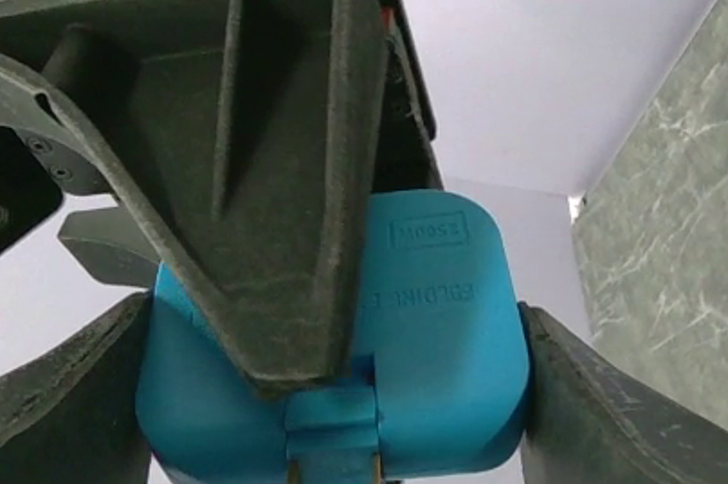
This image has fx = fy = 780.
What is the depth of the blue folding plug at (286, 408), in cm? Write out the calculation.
Physical size: about 6.1 cm
Endpoints: (156, 454), (522, 328)
Size in the image = sqrt((522 - 156)^2 + (454 - 328)^2) = 387 px
Depth = focal length * physical size / size in the image = 780 * 6.1 / 387 = 12.3 cm
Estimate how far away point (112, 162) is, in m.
0.134
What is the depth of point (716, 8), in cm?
73.1
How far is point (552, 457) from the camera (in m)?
0.111
